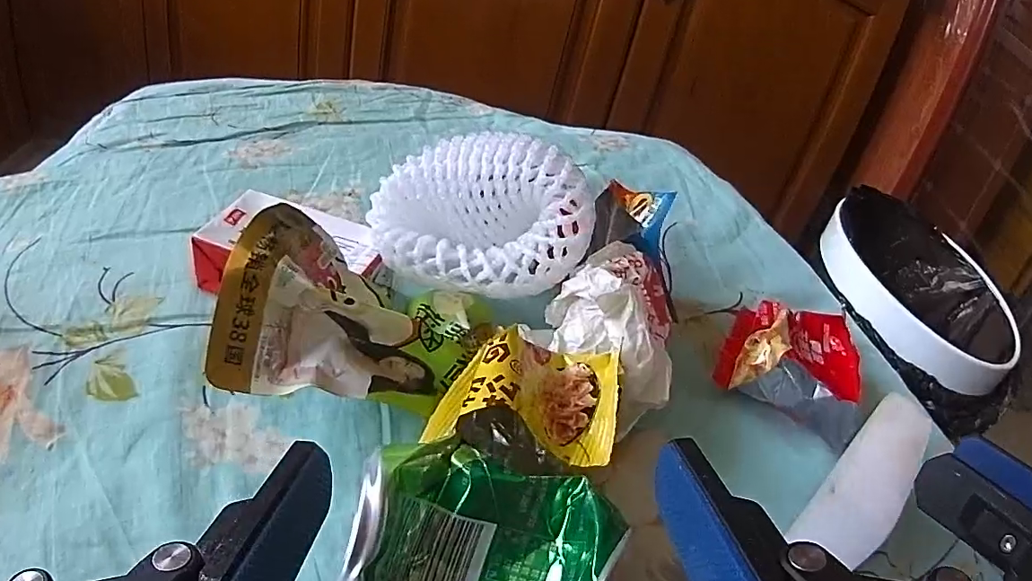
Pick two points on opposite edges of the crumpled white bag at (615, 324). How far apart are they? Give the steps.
Physical span ≈ 5.6 cm
Edges: (578, 272), (669, 398)
Span in the image = √((669 - 578)² + (398 - 272)²) = 155 px
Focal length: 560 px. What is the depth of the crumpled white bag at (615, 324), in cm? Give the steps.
Distance = focal length × physical span / span in the image = 560 × 5.6 / 155 = 20.2 cm
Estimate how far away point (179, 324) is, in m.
0.221
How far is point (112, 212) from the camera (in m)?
0.267
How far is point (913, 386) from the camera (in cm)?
28.0
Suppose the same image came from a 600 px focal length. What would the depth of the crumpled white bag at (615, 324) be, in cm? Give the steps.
Distance = focal length × physical span / span in the image = 600 × 5.6 / 155 = 21.7 cm
